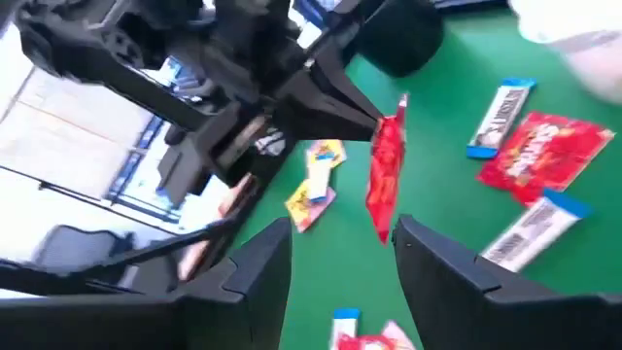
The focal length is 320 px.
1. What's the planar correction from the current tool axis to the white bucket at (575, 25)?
It's 14.8 centimeters to the right and 7.5 centimeters up.
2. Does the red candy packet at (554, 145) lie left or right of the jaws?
I'd say right.
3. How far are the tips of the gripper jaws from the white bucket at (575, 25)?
approx 20.3 centimeters
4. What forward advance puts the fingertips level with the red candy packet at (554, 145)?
Still 16.7 centimeters.
